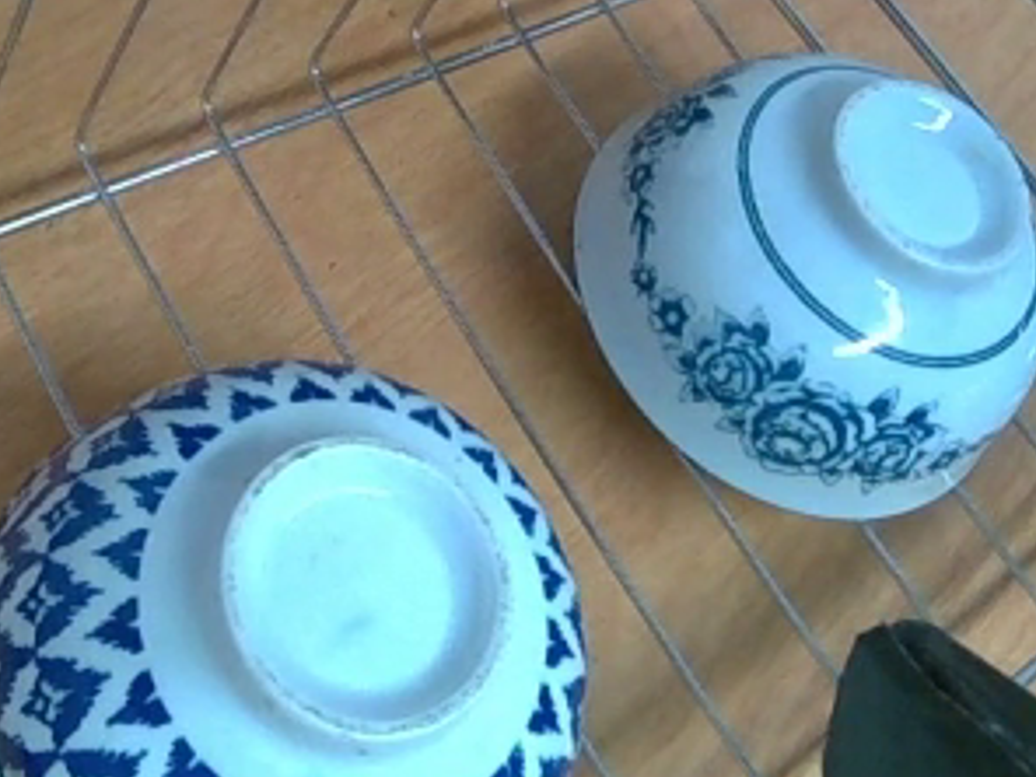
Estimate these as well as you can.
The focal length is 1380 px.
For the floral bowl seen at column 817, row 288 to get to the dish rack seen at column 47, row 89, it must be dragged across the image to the left.
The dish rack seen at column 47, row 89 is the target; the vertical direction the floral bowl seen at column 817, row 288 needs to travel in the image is up.
